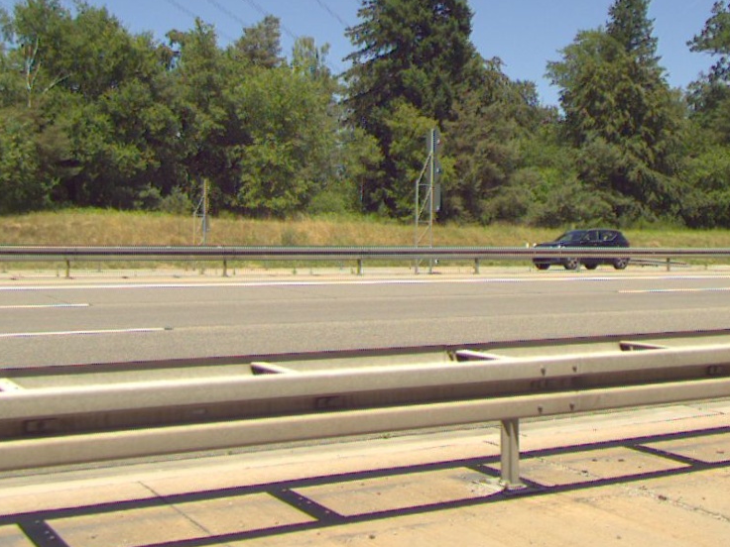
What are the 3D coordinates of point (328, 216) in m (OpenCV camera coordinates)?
(-2.37, -3.51, 62.23)

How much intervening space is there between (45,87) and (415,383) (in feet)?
194

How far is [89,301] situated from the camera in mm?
14779

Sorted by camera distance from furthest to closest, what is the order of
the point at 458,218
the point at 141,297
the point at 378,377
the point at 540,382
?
the point at 458,218 → the point at 141,297 → the point at 540,382 → the point at 378,377

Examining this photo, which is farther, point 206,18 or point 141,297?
point 206,18

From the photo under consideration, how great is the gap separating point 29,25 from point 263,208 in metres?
20.3

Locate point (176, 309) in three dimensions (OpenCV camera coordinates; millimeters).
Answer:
(-2717, 492, 13897)

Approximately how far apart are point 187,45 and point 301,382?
66.8 metres

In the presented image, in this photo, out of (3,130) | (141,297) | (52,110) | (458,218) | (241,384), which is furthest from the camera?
(458,218)

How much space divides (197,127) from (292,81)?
7.21 m

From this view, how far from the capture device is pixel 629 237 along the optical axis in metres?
31.8

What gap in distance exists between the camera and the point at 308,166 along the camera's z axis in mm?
77796

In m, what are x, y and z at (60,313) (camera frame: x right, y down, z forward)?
(-4.16, 0.53, 13.14)

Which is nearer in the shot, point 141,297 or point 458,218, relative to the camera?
point 141,297

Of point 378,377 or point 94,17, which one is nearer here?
point 378,377

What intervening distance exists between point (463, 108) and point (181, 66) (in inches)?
929

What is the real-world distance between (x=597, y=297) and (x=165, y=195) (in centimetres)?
5371

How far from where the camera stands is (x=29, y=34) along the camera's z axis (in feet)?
216

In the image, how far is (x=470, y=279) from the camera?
21.5 metres

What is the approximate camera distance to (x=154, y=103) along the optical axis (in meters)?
66.9

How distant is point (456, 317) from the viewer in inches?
547

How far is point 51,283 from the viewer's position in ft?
58.9

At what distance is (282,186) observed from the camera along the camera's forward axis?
67.1 meters
